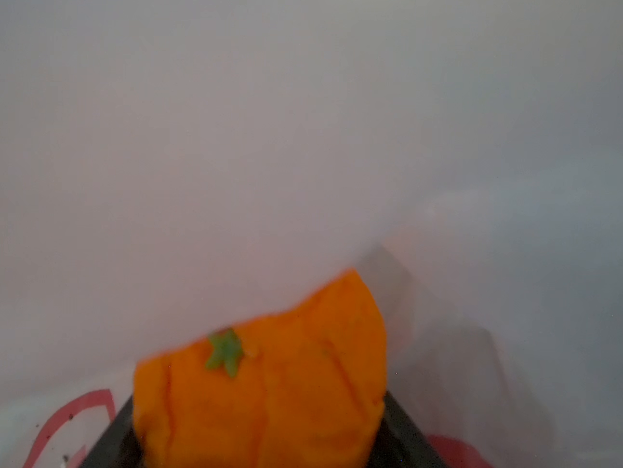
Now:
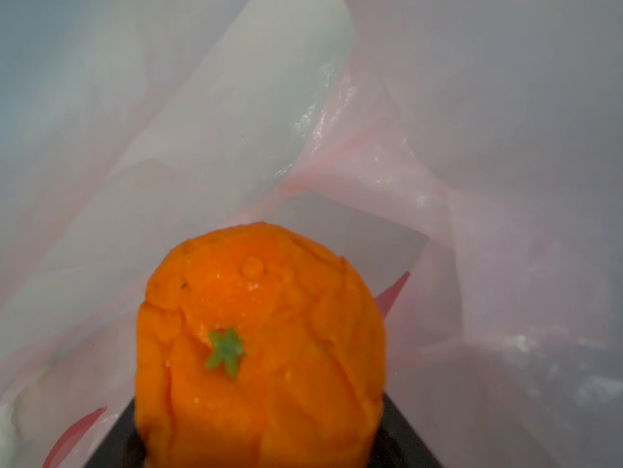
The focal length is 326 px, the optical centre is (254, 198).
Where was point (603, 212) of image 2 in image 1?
out of view
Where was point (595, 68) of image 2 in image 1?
out of view
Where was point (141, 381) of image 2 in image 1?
on the gripper
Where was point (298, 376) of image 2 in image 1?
moved
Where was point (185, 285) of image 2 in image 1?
moved
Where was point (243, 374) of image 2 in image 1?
moved
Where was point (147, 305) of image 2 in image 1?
moved
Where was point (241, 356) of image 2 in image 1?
moved
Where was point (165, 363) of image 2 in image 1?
moved
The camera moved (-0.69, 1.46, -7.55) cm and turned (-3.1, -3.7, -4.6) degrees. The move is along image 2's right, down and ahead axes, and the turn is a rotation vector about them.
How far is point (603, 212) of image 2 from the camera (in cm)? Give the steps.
In image 1: out of view, so can't triangulate
Estimated depth ≈ 13.9 cm
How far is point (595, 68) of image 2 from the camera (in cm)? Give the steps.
In image 1: out of view, so can't triangulate
Estimated depth ≈ 16.5 cm
